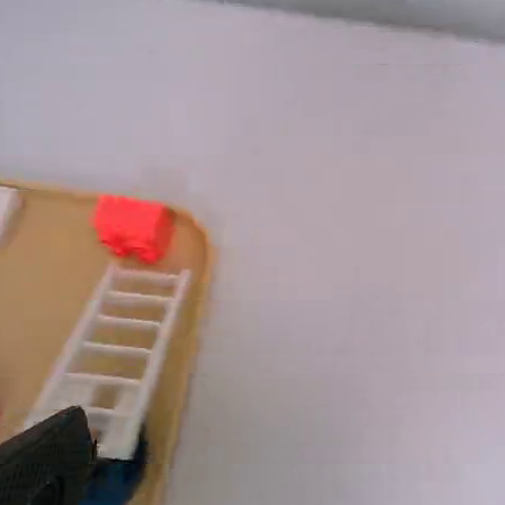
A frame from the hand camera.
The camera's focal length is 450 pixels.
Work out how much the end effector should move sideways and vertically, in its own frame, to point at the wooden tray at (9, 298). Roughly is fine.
left 16 centimetres; down 5 centimetres

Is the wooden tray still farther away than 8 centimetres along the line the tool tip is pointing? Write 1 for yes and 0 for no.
1

